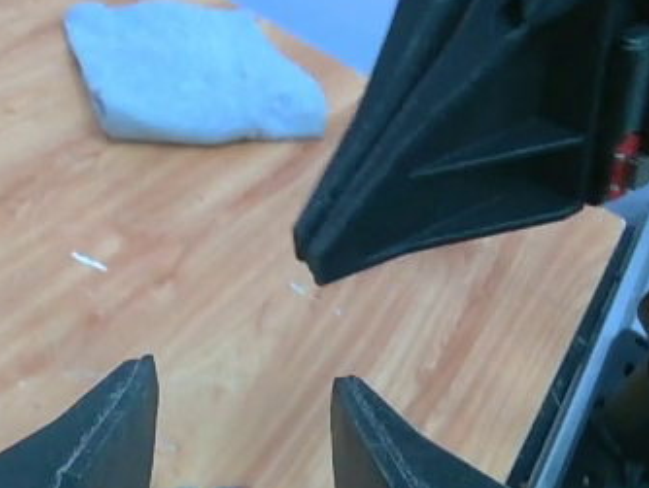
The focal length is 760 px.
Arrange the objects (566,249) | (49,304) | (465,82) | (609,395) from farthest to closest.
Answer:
(566,249), (609,395), (49,304), (465,82)

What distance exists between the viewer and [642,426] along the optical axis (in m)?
0.47

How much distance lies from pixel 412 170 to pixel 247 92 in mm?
452

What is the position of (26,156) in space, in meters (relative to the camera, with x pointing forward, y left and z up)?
(0.538, 0.218, 0.064)

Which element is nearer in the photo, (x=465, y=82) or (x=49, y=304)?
(x=465, y=82)

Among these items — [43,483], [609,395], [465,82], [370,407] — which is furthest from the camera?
[609,395]

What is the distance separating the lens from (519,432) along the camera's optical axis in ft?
1.64

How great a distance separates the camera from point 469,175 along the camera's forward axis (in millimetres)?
215

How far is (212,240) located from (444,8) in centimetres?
35.5

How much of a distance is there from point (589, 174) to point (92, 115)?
1.512 feet

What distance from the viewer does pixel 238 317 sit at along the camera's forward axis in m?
0.49

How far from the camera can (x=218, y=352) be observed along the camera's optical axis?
0.47 meters

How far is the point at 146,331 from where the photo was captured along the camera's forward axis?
462 millimetres

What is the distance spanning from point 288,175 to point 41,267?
218 millimetres

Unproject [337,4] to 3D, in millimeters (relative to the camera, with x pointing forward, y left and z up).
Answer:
(804, -11, 246)

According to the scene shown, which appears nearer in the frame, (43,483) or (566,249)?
(43,483)

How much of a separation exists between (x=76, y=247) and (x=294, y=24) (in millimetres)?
441

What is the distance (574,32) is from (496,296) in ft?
1.32

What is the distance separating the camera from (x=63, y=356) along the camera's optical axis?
0.43 metres

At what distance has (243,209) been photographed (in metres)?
0.57

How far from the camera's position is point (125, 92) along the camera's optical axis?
1.928ft

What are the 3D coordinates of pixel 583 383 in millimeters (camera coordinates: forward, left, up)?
(548, -180, -99)

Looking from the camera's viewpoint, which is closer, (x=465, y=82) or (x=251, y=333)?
(x=465, y=82)
